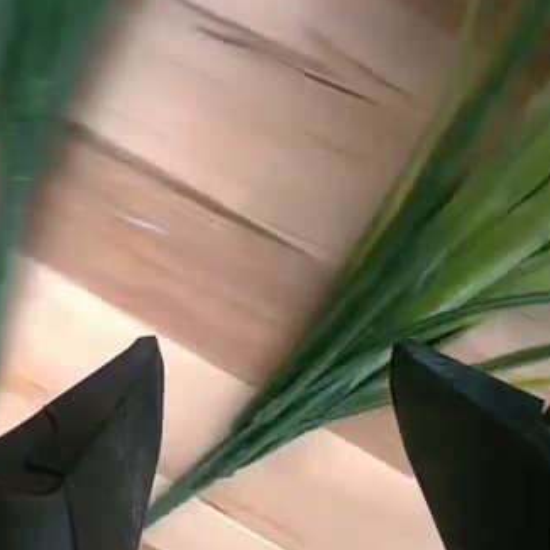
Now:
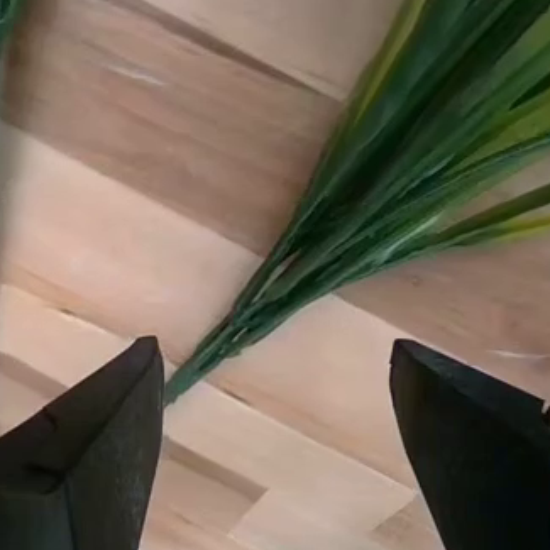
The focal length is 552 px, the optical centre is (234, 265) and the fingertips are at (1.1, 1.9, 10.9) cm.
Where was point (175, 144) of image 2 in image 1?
[174, 282]
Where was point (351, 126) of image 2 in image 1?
[345, 277]
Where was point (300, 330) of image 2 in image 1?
[291, 459]
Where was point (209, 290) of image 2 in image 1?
[204, 413]
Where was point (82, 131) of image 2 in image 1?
[90, 264]
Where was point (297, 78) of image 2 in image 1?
[285, 239]
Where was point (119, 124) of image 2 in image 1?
[123, 261]
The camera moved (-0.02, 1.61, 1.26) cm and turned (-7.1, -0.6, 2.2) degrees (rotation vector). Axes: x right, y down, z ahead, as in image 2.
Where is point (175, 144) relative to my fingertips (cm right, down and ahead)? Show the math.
In image 1: (174, 282)
Lens distortion: small
Corrected for the turn = (174, 282) rotated by (7.1, 0.6, -2.2) degrees = (179, 216)
Shift in y = 216 − 144 = 72 px
Pixels from centre = 216 − 265 = -49 px
Depth = (focal length × move down − pixels from centre × move ahead) / shift = (552 × 1.61 − (-49) × 1.26) / 72 = (888.72 − (-61.74)) / 72 = 950.46 / 72 = 13.2 cm
Right of the camera = (x − centre x) × depth / focal length = (175 − 234) × 13.2 / 552 = -1.4 cm
Down from the camera = (y − centre y) × depth / focal length = (144 − 265) × 13.2 / 552 = -2.9 cm
Offset = (right, down, depth) − fingertips = (-1.4, -2.9, 13.2) − (1.1, 1.9, 10.9) = (-2.5, -4.8, 2.3) cm
Between the fingers? no
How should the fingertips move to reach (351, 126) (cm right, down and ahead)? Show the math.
In image 1: (345, 277)
Lens distortion: small
Corrected for the turn = (345, 277) rotated by (7.1, 0.6, -2.2) degrees = (351, 204)
Shift in y = 204 − 126 = 78 px
Pixels from centre = 204 − 265 = -61 px
Depth = (focal length × move down − pixels from centre × move ahead) / shift = (552 × 1.61 − (-61) × 1.26) / 78 = (888.72 − (-76.86)) / 78 = 965.58 / 78 = 12.4 cm
Right of the camera = (x − centre x) × depth / focal length = (351 − 234) × 12.4 / 552 = 2.6 cm
Down from the camera = (y − centre y) × depth / focal length = (126 − 265) × 12.4 / 552 = -3.1 cm
Offset = (right, down, depth) − fingertips = (2.6, -3.1, 12.4) − (1.1, 1.9, 10.9) = (1.5, -5.0, 1.5) cm
Between the fingers? no
